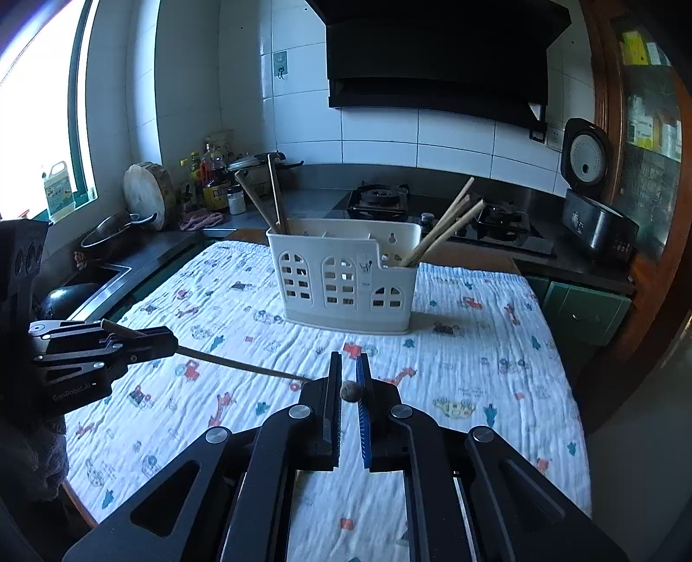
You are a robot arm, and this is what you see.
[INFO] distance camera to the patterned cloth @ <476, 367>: 31.5 centimeters.
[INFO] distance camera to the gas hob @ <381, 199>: 86.4 centimeters.
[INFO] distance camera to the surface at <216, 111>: 102.2 centimeters.
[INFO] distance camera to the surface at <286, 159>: 114.9 centimeters.
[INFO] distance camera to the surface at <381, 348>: 35.4 centimeters.
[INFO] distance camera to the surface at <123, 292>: 56.2 centimeters.
